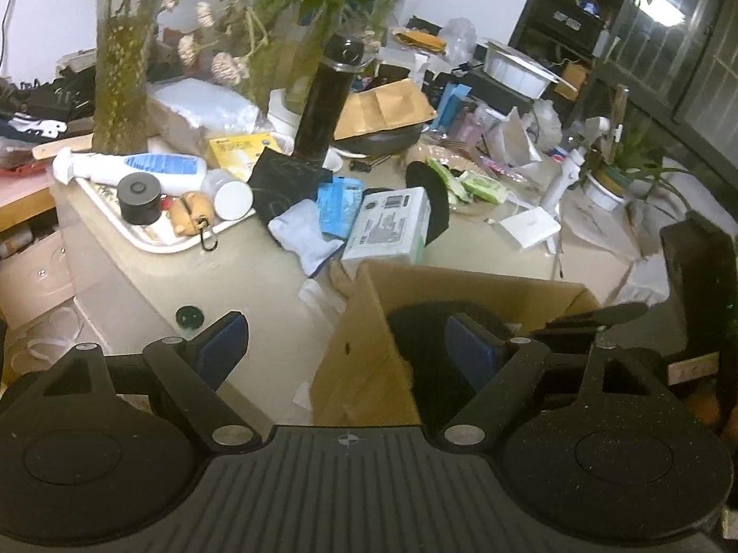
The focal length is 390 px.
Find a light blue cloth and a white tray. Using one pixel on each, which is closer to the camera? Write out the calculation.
Light blue cloth: at (298, 231), depth ≈ 49.2 cm
White tray: at (151, 242), depth ≈ 43.9 cm
Depths: 43.9 < 49.2
Closer: white tray
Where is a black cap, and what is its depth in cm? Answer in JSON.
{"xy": [435, 200], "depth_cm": 56.8}
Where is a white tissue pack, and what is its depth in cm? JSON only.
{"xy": [388, 226], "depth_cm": 49.3}
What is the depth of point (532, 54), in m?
1.473
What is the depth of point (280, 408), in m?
0.348
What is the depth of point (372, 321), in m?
0.251
